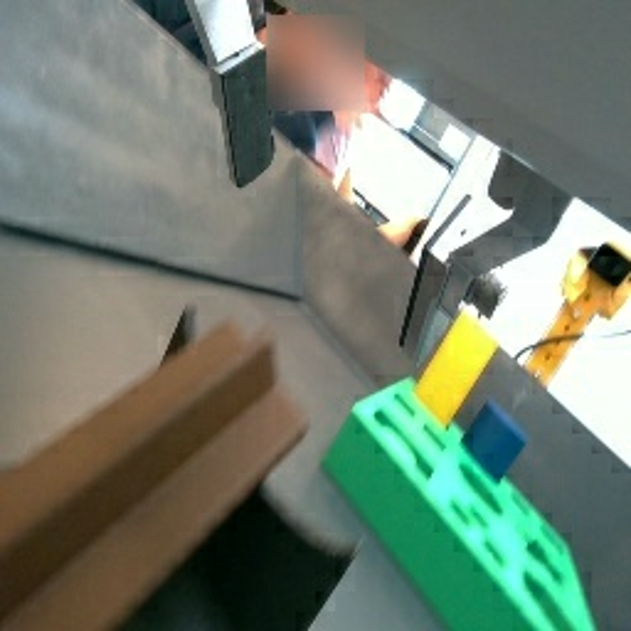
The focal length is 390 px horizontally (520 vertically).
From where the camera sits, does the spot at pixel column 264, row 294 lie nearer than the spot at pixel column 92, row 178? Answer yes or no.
no

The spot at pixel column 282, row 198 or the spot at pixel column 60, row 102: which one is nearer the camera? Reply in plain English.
Looking at the spot at pixel column 282, row 198 and the spot at pixel column 60, row 102, what sits nearer the lens is the spot at pixel column 60, row 102.

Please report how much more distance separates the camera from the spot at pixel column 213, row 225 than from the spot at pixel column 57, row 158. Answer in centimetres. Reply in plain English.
The depth of the spot at pixel column 213, row 225 minus the depth of the spot at pixel column 57, row 158 comes out to 15.7 cm.

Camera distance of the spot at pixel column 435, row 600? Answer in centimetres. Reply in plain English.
Seen from the camera, the spot at pixel column 435, row 600 lies at a depth of 29.0 cm.

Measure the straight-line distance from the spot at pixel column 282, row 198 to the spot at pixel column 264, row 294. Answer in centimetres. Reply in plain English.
The spot at pixel column 282, row 198 and the spot at pixel column 264, row 294 are 14.3 cm apart.

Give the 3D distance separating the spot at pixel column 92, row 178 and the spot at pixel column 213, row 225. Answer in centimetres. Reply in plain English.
The actual distance between the spot at pixel column 92, row 178 and the spot at pixel column 213, row 225 is close to 15.2 cm.

